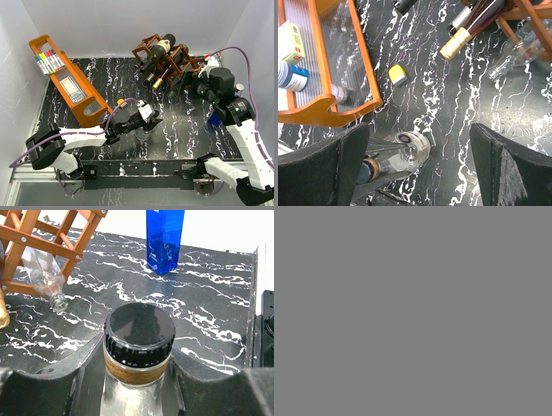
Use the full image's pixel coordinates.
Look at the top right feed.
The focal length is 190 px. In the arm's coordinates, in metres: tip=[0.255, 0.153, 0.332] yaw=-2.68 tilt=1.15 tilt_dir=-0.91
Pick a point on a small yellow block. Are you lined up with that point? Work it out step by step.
Small yellow block: at (397, 74)
Where the gripper would land if lowered vertically: (479, 141)
Error right in the picture ≈ -0.212 m
Error up in the picture ≈ 0.191 m
Picture right, in the arm's axes = (cos(yaw), sin(yaw)) = (cos(-2.68), sin(-2.68)) = (-0.895, -0.445)
Picture up, in the arm's axes = (-sin(yaw), cos(yaw)) = (0.445, -0.895)
Move = error right × picture right + error up × picture up = -0.212 × (-0.895, -0.445) + 0.191 × (0.445, -0.895) = (0.275, -0.077) m
New position = tip + move = (0.255, 0.153) + (0.275, -0.077) = (0.530, 0.076) m
Distance to move = √(0.275² + (-0.077)²) = 0.286 m
Lined up (within 0.02 m)? 0.286 ≥ 0.02, so no
